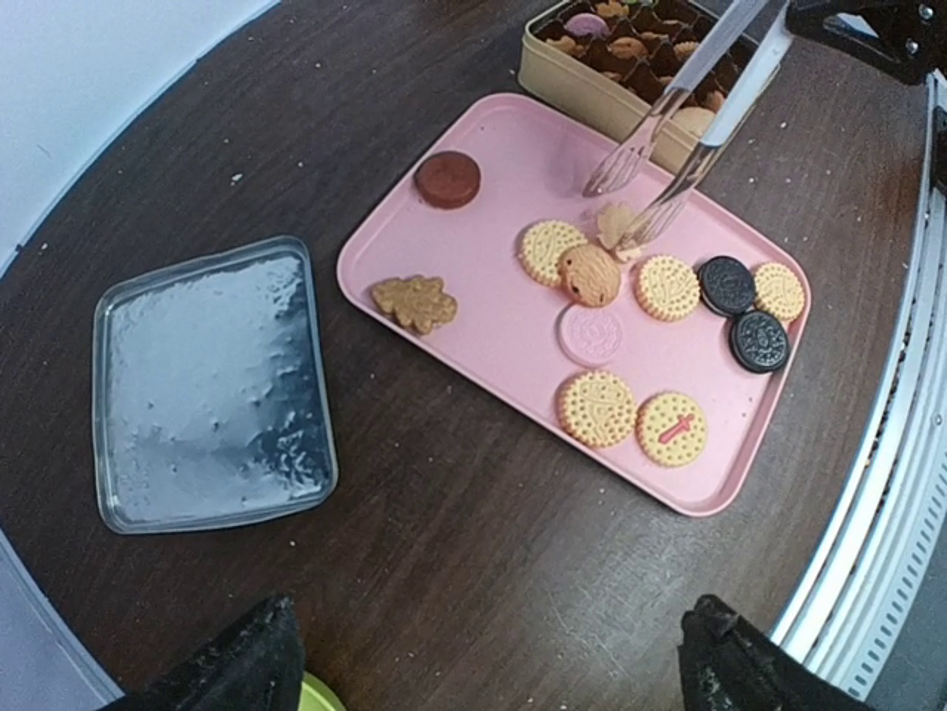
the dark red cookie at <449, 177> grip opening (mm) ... 46
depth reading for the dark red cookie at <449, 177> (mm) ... 332
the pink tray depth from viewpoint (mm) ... 357
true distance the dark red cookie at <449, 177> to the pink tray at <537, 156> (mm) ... 76
